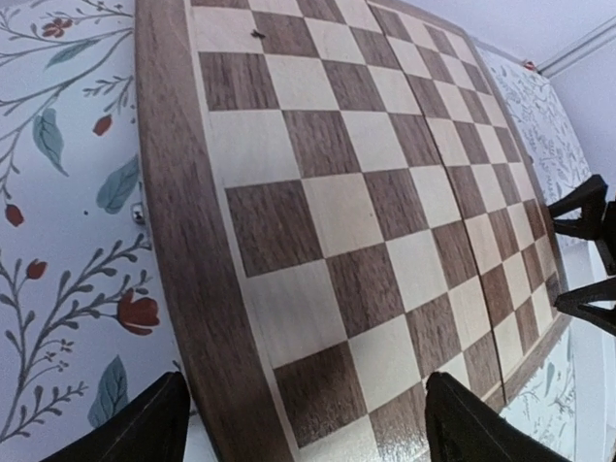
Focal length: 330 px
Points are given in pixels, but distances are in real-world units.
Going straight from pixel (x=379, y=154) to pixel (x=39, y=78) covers one hundred sixty-two millimetres.
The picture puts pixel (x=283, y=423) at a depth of ninety-five millimetres.
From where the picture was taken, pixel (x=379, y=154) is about one hundred forty-four millimetres away.
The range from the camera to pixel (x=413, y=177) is one hundred fifty-one millimetres.
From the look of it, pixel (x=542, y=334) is one hundred eighty-two millimetres from the camera.
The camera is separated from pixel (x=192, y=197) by one hundred two millimetres.
